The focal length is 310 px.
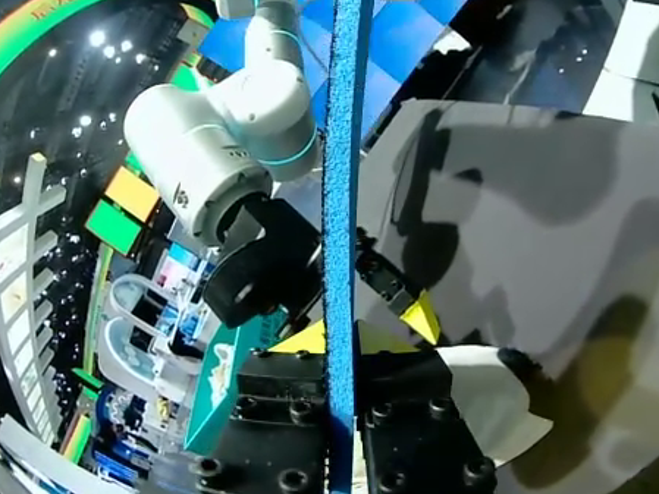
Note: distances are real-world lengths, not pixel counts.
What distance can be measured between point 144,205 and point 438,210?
7916mm

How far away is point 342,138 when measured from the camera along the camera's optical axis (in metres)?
0.07

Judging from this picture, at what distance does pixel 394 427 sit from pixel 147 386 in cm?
741.3

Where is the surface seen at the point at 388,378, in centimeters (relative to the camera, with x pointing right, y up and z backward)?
(1.6, -3.9, -8.4)

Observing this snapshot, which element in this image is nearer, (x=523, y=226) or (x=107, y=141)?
(x=523, y=226)

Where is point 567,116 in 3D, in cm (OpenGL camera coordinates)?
(29.3, 15.3, -27.5)

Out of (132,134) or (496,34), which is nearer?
(132,134)

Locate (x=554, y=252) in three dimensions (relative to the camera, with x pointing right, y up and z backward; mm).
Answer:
(213, -13, -242)

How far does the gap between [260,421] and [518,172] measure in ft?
1.27

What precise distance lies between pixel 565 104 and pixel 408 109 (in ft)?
3.54

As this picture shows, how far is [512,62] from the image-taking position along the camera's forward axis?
1.68m

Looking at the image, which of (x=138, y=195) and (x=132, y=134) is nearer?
(x=132, y=134)

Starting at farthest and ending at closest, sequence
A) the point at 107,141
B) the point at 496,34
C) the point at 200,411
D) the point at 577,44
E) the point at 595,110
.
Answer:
the point at 107,141 > the point at 496,34 > the point at 577,44 > the point at 200,411 > the point at 595,110

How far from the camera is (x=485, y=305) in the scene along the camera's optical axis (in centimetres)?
29.6

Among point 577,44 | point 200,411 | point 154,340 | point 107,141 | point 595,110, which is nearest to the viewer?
point 595,110

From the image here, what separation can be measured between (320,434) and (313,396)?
0.01 m

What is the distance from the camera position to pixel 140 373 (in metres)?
5.32

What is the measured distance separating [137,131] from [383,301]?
0.41 metres

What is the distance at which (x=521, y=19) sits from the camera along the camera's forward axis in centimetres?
175.0

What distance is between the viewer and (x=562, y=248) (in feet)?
0.77

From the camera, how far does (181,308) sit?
5.48 m

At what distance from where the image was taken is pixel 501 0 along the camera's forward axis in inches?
85.72

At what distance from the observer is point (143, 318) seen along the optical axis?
5.40 m
